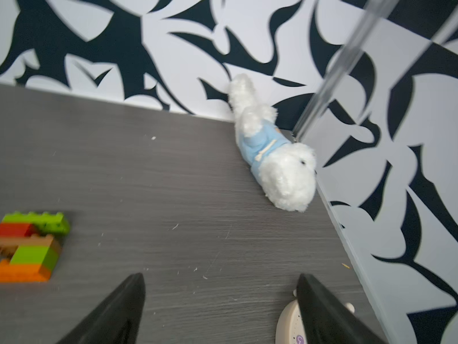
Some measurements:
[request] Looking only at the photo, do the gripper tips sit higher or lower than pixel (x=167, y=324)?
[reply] Higher.
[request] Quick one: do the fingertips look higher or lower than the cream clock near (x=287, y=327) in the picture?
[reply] Higher.
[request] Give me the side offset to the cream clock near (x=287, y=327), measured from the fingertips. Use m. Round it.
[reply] Right 0.08 metres.
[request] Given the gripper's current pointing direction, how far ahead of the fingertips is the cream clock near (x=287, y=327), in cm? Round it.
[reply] 7 centimetres.
